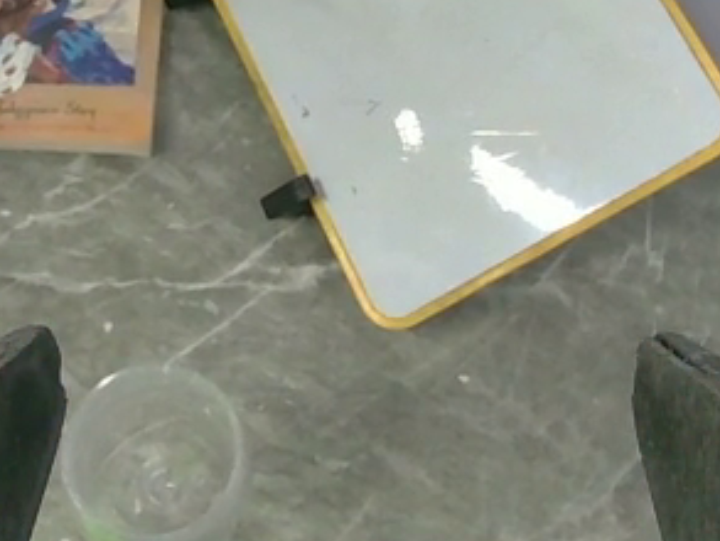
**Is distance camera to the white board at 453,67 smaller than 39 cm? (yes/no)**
No

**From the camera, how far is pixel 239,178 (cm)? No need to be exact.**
55 cm

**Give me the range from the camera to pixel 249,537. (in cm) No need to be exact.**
49 cm

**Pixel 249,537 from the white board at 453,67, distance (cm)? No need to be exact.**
26 cm

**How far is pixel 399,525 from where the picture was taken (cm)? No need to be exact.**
50 cm

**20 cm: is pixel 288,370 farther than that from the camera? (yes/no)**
Yes

